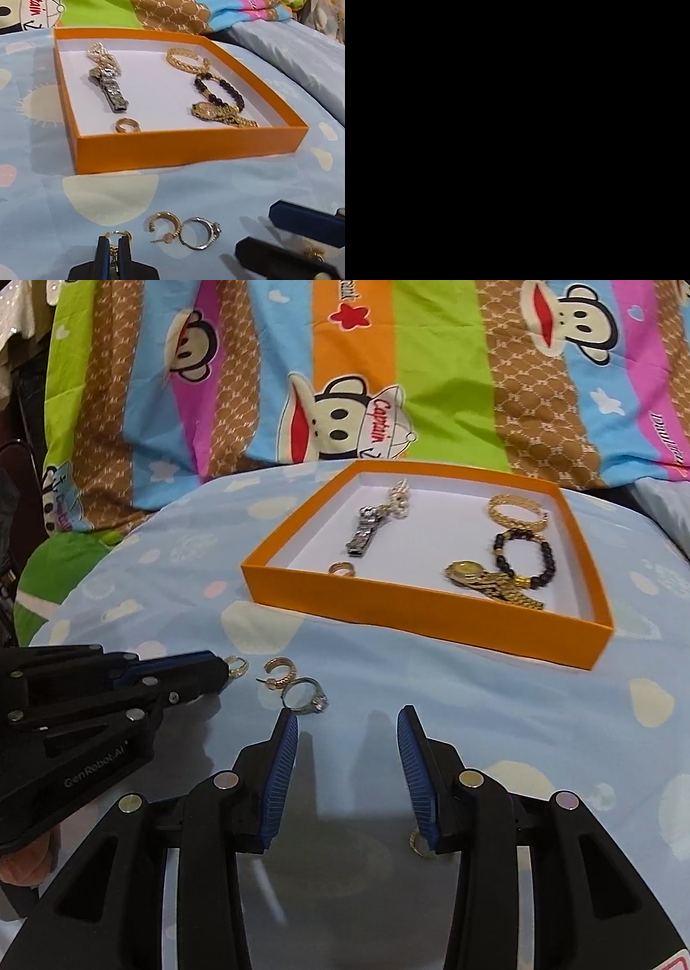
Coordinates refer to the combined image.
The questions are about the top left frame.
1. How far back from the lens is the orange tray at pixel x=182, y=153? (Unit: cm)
I'd say 17.3 centimetres.
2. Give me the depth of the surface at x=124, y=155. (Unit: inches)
Looks like 6.0 inches.
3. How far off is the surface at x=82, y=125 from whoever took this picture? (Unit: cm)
Its depth is about 18.7 centimetres.
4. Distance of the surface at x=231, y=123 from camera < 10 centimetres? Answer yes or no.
No
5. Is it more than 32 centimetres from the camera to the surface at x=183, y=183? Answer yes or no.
No
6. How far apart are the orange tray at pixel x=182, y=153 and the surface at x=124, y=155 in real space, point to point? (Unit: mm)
Around 40 millimetres, point to point.
